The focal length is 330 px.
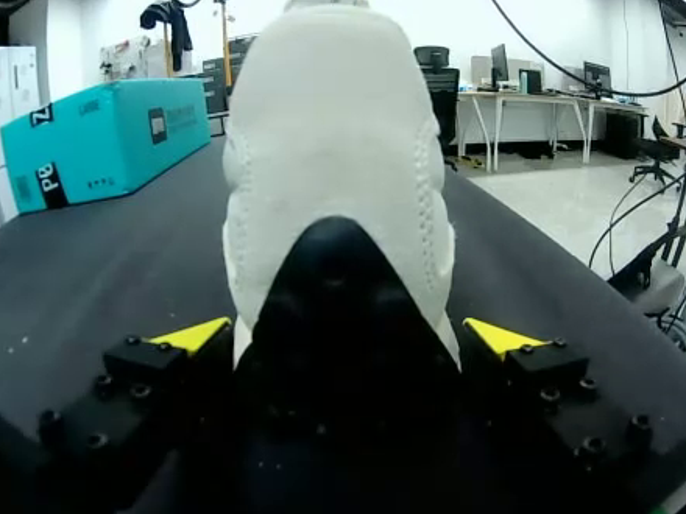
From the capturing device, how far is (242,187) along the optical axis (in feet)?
0.218

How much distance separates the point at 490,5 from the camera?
2469 millimetres

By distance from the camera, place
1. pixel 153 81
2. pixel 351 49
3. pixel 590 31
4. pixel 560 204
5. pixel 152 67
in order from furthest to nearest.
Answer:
1. pixel 590 31
2. pixel 152 67
3. pixel 560 204
4. pixel 153 81
5. pixel 351 49

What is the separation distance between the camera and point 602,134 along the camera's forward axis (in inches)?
122.19

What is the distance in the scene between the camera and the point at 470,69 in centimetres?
286.2

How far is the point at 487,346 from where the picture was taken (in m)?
0.087

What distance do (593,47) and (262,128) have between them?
484.3 centimetres

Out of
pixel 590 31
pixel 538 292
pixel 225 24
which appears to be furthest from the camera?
pixel 590 31

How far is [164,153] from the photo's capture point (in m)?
0.468

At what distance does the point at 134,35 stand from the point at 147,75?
0.641 m

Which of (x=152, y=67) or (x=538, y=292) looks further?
(x=152, y=67)

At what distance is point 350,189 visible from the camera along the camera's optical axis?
0.213 feet

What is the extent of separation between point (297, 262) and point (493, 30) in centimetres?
385.6

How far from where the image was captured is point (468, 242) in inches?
8.15

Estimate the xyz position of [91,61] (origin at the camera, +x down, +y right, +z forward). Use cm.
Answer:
(-206.0, -287.6, 237.1)

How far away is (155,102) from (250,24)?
2798mm

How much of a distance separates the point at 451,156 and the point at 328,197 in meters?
3.525

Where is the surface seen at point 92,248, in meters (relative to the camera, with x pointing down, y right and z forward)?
(0.001, -0.224, 0.233)

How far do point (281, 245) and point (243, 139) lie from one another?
0.94 inches

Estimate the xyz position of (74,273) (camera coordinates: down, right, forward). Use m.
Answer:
(0.022, -0.211, 0.195)

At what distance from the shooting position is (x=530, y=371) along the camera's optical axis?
65 mm

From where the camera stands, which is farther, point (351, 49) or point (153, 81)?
point (153, 81)

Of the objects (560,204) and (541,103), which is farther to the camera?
(541,103)
